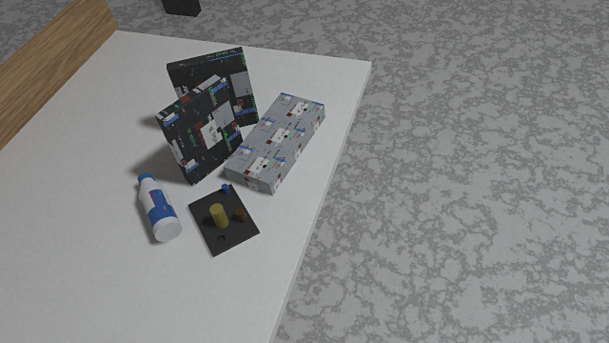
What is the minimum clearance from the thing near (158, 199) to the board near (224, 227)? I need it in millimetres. 29 mm.
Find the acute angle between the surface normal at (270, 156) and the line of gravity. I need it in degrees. 0°.
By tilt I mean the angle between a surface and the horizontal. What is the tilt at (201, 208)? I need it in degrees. 0°.
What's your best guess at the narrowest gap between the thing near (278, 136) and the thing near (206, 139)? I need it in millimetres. 16 mm.
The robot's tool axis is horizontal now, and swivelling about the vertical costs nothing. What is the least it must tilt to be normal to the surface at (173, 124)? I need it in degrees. 0°.
